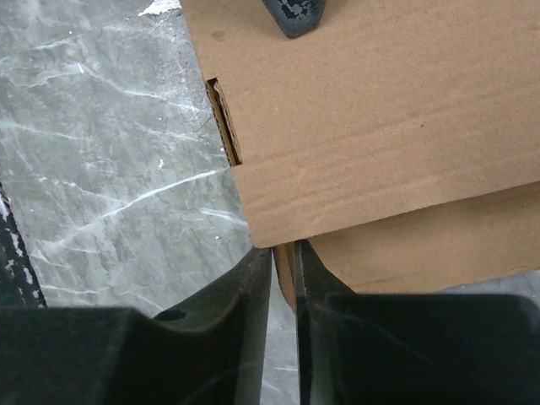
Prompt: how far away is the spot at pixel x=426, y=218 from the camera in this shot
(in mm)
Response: 168 millimetres

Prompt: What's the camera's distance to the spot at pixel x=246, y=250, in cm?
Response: 18.8 centimetres

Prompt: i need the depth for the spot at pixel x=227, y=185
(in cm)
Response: 18.3 centimetres

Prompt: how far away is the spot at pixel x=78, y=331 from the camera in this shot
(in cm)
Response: 3.4 centimetres

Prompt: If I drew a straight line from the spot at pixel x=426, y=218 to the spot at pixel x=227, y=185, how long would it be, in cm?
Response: 9.7 centimetres

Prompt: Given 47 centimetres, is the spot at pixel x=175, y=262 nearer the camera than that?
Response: yes

